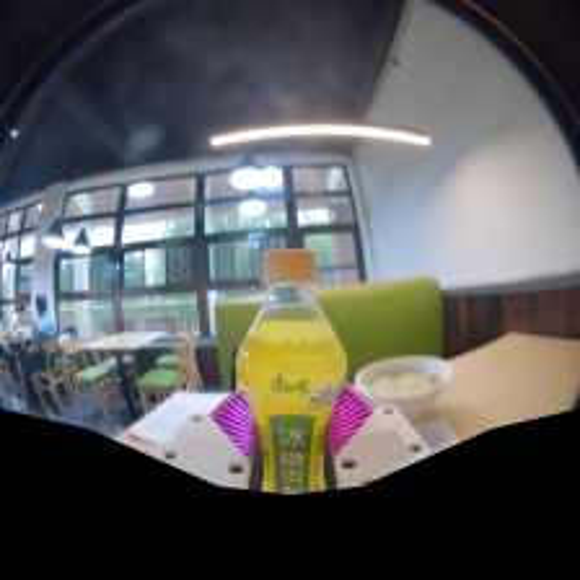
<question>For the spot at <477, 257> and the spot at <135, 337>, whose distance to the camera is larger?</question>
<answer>the spot at <135, 337></answer>
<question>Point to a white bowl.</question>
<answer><402, 381></answer>
